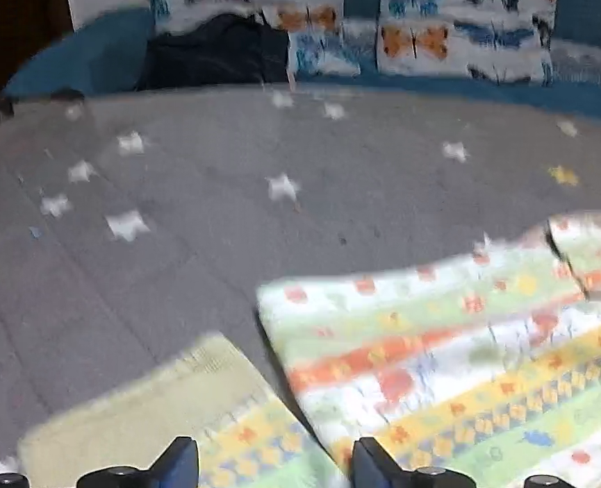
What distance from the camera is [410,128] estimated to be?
0.408 metres

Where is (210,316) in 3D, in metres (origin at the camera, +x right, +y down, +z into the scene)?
(-0.043, 0.034, 0.240)

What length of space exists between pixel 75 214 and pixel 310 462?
0.767 ft

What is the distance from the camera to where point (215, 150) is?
379 mm

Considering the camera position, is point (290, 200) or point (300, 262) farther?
point (290, 200)

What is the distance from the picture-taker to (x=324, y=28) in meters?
1.554

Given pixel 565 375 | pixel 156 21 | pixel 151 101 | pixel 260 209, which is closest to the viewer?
pixel 565 375

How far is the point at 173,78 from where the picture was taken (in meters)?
1.216

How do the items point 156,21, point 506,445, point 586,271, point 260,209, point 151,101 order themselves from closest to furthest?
1. point 506,445
2. point 586,271
3. point 260,209
4. point 151,101
5. point 156,21

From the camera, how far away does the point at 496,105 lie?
1.513 ft

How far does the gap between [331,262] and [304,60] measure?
4.299 ft

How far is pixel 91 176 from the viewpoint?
0.359m

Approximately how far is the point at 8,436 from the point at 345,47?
5.121 ft

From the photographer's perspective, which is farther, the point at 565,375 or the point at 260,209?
the point at 260,209

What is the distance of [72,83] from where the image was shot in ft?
3.586

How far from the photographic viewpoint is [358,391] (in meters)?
0.187

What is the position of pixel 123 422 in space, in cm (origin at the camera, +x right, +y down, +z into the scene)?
(-7.0, 6.9, 18.6)

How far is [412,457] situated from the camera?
0.561ft

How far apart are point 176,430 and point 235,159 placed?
0.226 metres

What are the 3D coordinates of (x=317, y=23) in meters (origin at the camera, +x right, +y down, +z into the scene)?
(0.058, -0.708, 1.543)

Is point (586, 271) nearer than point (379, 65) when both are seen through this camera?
Yes

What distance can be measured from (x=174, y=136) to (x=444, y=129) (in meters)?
0.218

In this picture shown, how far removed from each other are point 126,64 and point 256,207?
1129 mm
